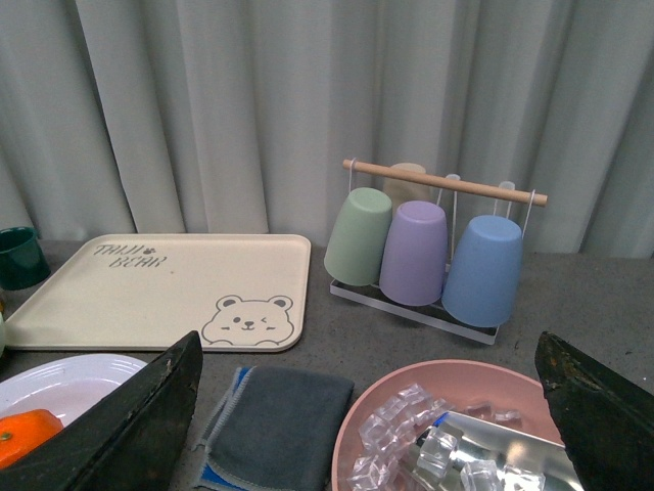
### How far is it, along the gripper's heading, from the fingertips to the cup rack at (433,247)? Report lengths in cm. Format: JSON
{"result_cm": 31.3}

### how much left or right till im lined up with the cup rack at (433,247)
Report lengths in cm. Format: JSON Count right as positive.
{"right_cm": 10.7}

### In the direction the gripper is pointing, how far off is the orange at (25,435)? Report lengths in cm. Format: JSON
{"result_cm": 13.6}

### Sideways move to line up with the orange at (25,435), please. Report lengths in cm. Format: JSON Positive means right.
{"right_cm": -25.9}

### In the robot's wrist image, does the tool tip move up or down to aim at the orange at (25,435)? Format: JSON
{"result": "down"}

